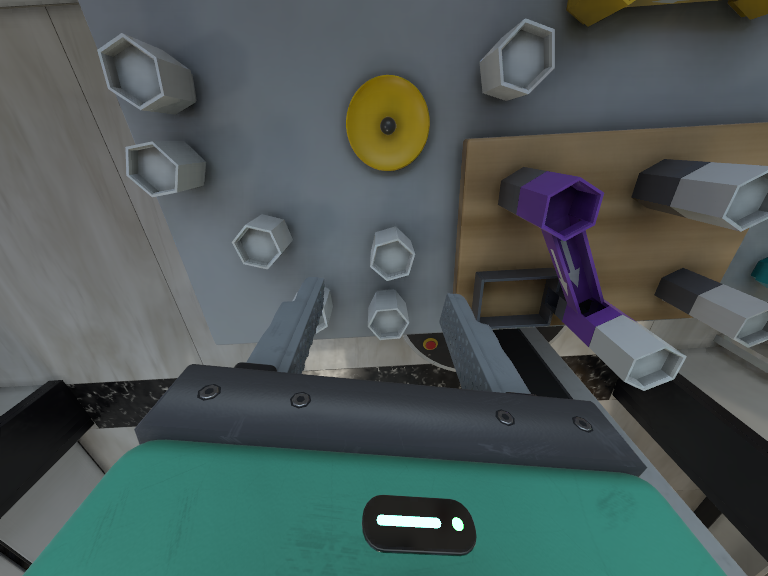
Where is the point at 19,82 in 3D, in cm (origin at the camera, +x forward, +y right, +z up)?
(81.3, -102.8, 58.0)

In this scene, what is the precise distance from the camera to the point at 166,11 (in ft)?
0.715

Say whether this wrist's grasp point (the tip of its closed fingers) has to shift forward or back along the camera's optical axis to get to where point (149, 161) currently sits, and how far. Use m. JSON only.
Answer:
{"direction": "forward", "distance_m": 0.064}

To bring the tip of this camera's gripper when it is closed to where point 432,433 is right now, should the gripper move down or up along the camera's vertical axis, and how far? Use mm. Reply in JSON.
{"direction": "down", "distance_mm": 26}

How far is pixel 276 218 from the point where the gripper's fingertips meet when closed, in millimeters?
172

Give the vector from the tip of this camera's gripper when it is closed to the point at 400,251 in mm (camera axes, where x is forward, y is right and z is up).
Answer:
(103, 15, 41)

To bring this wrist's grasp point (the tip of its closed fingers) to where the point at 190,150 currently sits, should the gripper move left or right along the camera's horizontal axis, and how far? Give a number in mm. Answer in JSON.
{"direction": "left", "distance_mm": 167}

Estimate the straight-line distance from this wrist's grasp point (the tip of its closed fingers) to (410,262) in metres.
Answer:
0.107

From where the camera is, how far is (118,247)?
1.038m

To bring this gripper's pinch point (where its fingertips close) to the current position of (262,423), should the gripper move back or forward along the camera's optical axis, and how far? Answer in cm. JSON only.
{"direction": "back", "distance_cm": 10.3}

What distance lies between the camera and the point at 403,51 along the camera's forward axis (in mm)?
232

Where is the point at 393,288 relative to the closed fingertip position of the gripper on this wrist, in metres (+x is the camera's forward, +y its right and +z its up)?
(0.166, 0.011, 0.007)

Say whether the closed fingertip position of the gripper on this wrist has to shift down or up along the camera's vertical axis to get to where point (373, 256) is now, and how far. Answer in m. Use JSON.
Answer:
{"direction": "up", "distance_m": 0.036}

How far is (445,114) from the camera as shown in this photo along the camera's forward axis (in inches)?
9.96

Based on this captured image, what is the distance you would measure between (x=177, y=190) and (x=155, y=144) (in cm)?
3.3

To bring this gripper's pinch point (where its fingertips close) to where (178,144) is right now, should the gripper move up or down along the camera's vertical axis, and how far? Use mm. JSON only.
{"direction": "up", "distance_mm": 127}

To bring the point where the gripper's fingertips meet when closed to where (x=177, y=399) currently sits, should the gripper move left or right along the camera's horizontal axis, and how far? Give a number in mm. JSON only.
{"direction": "left", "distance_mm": 46}

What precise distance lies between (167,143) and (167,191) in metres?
0.037

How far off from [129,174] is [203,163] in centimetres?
5.4

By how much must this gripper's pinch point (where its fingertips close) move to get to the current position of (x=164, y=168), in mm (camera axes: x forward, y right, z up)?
(66, -176, 103)
